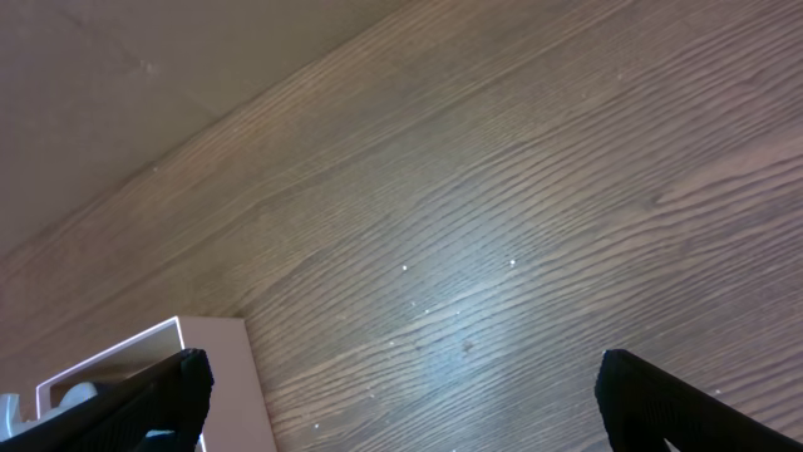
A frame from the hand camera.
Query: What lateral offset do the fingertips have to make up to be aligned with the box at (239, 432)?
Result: For the box at (239, 432): 15.8 centimetres left.
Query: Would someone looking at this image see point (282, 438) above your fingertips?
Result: No.
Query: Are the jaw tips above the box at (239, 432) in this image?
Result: Yes.
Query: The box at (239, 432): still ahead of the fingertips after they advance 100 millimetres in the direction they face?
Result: Yes
